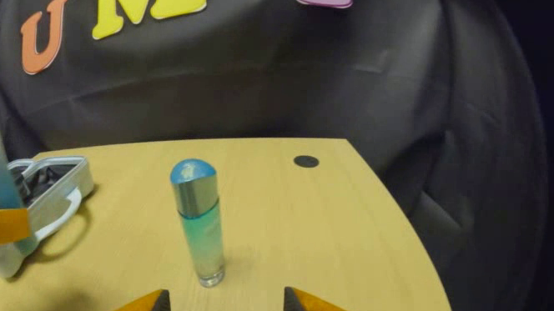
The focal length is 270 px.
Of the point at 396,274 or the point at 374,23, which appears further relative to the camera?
the point at 374,23

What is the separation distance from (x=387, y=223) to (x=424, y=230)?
2.239 feet

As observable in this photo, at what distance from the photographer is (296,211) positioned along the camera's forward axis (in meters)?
0.40

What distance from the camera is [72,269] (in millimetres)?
246

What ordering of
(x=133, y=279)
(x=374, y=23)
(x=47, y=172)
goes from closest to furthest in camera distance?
(x=133, y=279) < (x=47, y=172) < (x=374, y=23)

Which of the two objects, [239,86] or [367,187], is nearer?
[367,187]

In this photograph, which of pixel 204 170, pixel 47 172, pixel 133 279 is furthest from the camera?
pixel 47 172

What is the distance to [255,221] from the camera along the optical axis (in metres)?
0.37

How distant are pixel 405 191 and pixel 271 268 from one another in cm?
71.5

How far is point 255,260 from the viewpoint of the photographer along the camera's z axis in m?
0.30

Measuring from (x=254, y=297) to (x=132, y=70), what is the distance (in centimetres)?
65.7

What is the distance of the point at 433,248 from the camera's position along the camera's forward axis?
833 mm

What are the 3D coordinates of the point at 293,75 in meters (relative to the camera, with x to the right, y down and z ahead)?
(0.045, -0.219, 0.615)

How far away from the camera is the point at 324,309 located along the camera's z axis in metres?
0.11

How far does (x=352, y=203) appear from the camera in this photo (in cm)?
41.7

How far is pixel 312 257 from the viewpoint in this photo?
308 millimetres

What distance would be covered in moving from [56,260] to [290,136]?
61.1 centimetres

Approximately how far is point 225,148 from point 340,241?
38.2 cm

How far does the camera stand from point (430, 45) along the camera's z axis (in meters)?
0.59

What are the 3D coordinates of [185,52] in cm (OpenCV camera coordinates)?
(-20.7, -28.8, 56.9)

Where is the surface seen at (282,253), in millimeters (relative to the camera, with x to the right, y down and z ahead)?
(10, 139, 312)

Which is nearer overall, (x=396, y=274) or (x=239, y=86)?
(x=396, y=274)

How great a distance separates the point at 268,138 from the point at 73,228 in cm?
50.3
